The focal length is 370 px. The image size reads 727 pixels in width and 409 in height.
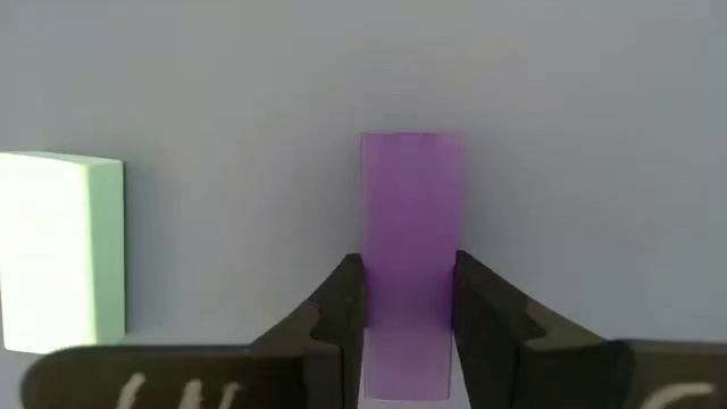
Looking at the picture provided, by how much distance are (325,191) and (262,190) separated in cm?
1.8

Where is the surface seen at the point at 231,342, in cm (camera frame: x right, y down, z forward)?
(-4.3, 4.3, 11.7)

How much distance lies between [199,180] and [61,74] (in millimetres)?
48

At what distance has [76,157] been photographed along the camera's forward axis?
0.104 m

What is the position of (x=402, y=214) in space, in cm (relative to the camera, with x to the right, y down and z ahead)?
(1.0, 0.2, 9.2)

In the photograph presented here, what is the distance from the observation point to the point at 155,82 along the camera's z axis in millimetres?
101

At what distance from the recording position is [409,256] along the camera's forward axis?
93 mm

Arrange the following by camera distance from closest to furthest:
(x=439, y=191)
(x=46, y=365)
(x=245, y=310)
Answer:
(x=46, y=365)
(x=439, y=191)
(x=245, y=310)

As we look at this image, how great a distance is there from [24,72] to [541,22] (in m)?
0.141

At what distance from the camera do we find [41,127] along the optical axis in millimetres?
107

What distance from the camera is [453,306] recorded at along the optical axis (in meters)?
0.090

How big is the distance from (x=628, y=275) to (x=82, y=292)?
6.16 inches

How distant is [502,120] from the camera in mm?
96

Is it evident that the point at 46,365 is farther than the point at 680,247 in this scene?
No

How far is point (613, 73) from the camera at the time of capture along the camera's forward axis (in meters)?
0.092

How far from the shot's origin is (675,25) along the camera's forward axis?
0.291 ft

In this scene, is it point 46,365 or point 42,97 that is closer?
point 46,365

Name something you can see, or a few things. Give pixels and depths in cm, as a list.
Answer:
- purple bar (411, 193): 9.1 cm
